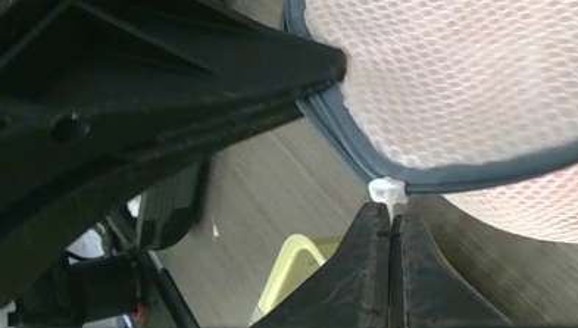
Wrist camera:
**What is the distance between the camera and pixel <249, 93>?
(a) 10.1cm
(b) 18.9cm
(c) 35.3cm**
b

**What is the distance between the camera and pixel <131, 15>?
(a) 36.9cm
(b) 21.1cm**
b

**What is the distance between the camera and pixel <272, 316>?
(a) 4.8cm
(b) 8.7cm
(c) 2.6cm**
b

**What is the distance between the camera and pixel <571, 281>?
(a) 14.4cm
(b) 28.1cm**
b

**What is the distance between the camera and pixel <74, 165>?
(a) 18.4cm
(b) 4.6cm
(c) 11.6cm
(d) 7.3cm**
a

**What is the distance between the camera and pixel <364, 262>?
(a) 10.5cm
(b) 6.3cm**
a

